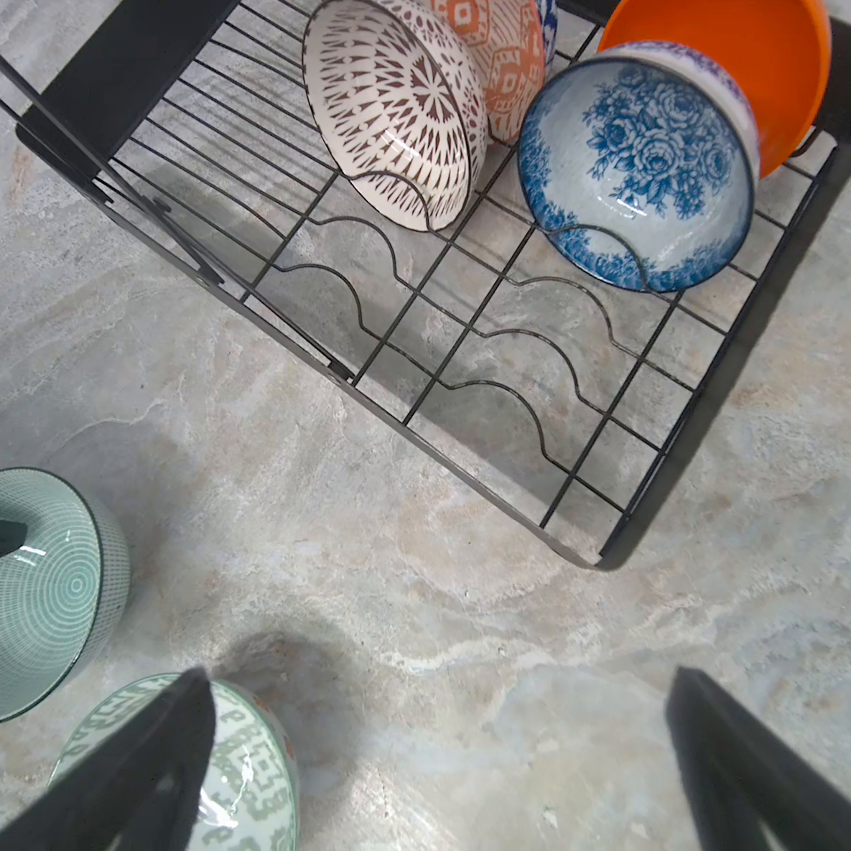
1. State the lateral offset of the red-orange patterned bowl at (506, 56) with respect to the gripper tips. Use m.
right: 0.044
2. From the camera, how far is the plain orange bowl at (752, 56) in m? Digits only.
0.236
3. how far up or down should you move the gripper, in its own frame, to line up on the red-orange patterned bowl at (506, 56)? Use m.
up: 0.143
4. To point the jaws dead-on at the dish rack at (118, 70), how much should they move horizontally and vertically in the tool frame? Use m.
left: 0.206 / up: 0.137
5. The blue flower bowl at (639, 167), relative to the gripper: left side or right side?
right
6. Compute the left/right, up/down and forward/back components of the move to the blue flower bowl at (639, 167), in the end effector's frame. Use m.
right: 0.114 / up: 0.085 / forward: 0.238
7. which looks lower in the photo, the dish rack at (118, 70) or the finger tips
the finger tips
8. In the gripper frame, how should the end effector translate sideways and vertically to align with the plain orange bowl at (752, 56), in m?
right: 0.155 / up: 0.131
